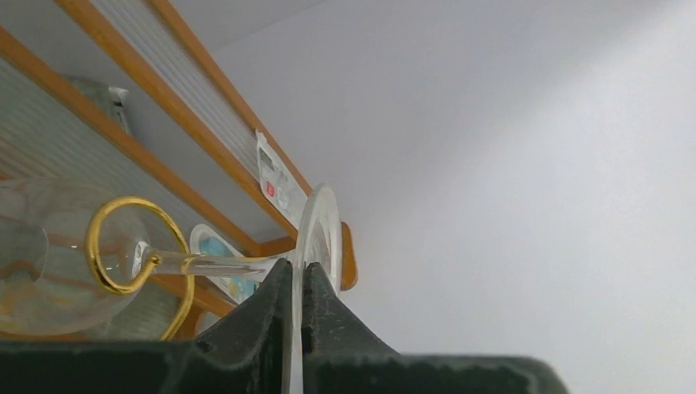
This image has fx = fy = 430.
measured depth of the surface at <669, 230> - 0.59 m
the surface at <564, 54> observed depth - 0.59 m
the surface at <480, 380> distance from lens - 0.03 m
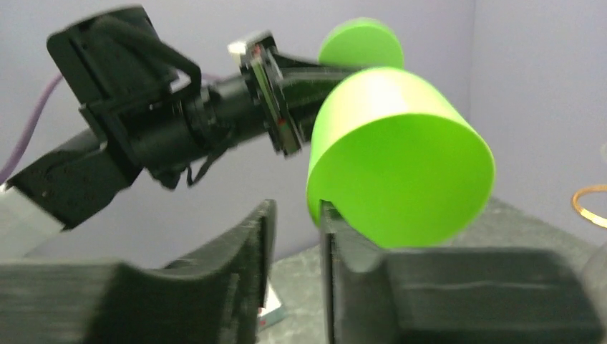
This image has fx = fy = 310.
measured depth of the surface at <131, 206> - 0.57 m
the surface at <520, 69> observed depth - 0.67 m
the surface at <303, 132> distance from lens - 0.24 m
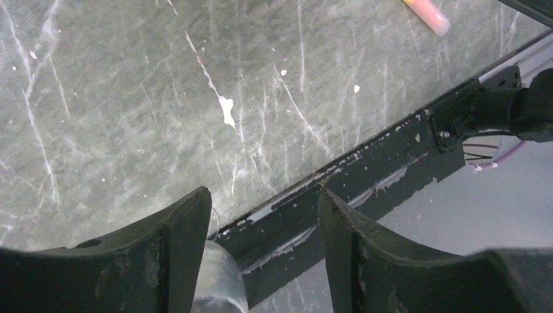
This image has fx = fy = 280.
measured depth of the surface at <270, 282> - 0.38 m
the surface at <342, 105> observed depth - 0.37 m
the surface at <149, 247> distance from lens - 0.07 m
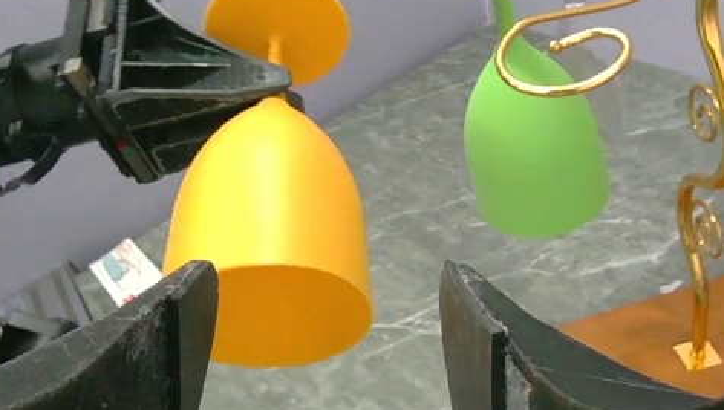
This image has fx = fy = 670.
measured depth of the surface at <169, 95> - 0.30 m
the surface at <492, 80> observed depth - 0.36 m
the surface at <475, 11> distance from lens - 1.02 m
